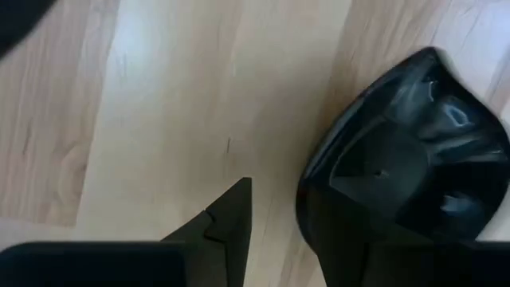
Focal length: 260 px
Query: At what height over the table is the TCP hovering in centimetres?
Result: I'd estimate 1.9cm.
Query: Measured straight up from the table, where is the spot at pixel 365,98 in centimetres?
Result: It's 1.5cm up.
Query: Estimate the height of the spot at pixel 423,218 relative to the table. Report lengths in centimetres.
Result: It's 2.8cm up.
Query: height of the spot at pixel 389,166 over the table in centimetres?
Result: Its height is 2.2cm.
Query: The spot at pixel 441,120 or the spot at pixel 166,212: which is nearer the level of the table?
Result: The spot at pixel 166,212 is lower.
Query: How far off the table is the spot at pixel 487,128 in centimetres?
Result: Its height is 2.8cm.
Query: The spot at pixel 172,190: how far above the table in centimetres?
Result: Its height is 0.0cm.
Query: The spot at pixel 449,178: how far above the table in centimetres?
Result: It's 2.7cm up.
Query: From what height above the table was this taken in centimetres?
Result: It's 11.5cm up.
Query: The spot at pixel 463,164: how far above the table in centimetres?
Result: It's 2.7cm up.
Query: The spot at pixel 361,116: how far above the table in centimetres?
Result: Its height is 1.7cm.
